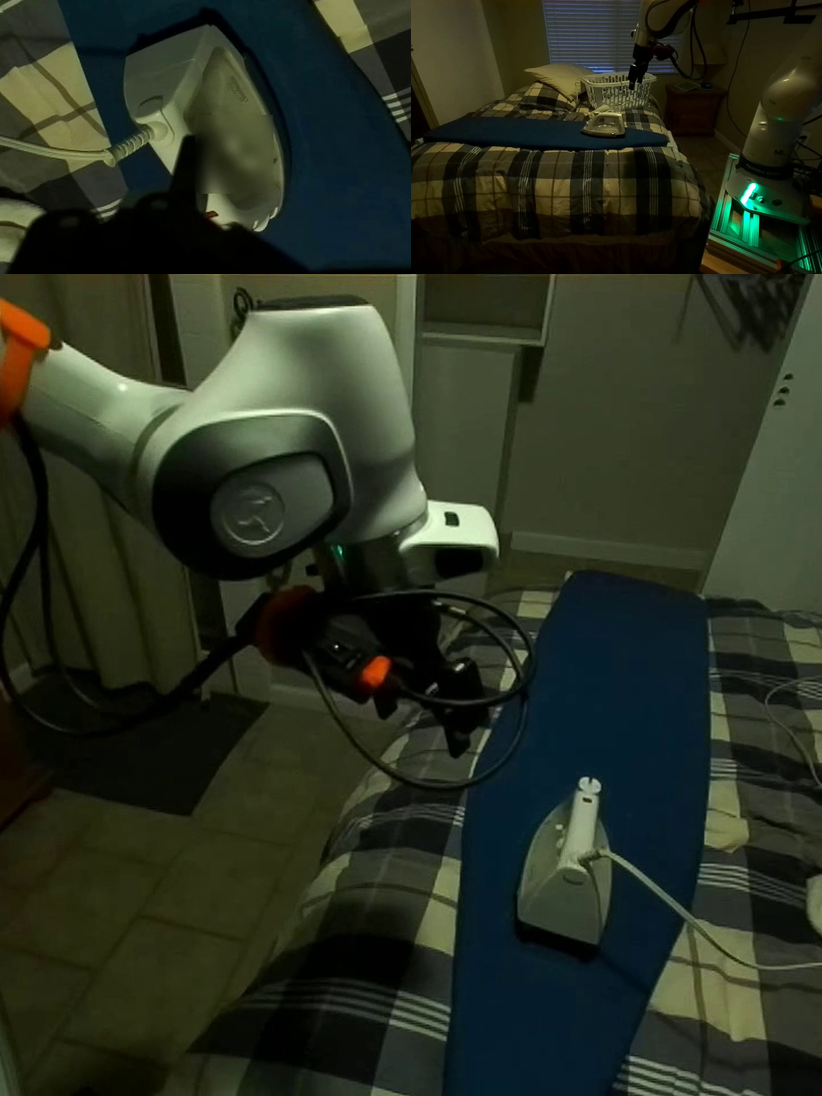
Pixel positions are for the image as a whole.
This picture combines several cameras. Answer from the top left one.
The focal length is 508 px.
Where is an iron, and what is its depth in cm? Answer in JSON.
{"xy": [167, 72], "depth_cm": 41.6}
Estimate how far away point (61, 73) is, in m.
0.556
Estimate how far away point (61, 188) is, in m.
0.660
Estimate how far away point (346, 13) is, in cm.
48.5
